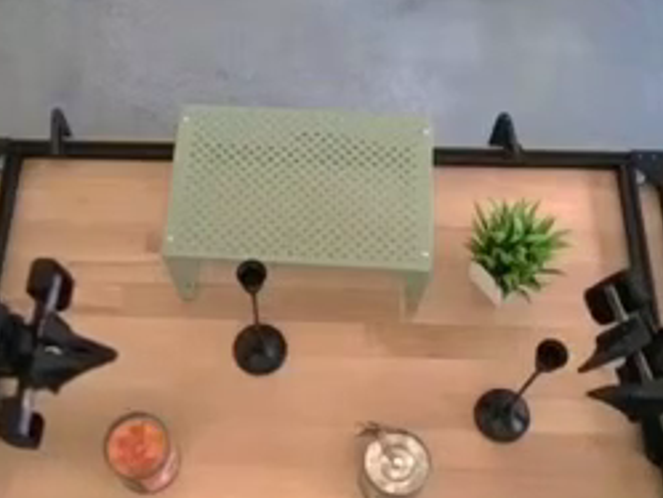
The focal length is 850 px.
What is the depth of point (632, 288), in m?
0.805
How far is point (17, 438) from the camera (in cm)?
80.1
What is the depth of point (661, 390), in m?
0.773
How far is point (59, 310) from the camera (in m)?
0.900
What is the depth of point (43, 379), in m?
0.831
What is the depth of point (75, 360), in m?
0.832
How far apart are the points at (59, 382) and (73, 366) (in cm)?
3.3
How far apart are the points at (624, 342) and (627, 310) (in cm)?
4.8
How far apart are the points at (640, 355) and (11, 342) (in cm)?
60.9
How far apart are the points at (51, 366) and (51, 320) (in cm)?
4.6
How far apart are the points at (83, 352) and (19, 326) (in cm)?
7.1
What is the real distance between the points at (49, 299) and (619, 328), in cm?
56.8
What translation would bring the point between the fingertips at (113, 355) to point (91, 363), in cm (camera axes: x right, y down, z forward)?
-2.1, 0.8, -0.1
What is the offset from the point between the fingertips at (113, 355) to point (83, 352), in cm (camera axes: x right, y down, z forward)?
-2.8, -0.3, -0.5
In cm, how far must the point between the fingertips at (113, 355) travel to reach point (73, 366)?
4.2
